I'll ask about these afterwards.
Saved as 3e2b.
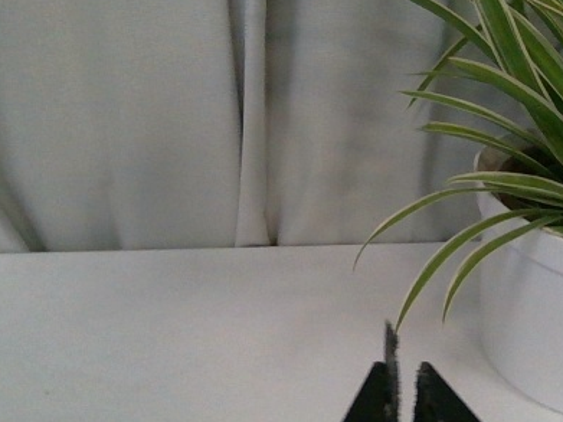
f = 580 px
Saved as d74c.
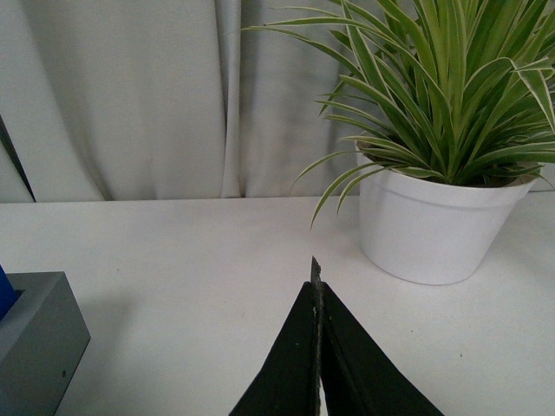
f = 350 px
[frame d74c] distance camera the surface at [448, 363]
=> 11.4in
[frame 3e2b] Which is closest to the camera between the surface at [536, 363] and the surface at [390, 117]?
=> the surface at [536, 363]
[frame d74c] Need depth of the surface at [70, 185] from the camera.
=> 20.2in
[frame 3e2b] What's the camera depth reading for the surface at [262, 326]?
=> 16.4in
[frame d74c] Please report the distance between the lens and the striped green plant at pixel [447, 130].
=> 12.1in
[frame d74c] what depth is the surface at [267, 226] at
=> 18.5in
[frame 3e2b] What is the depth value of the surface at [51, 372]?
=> 15.4in
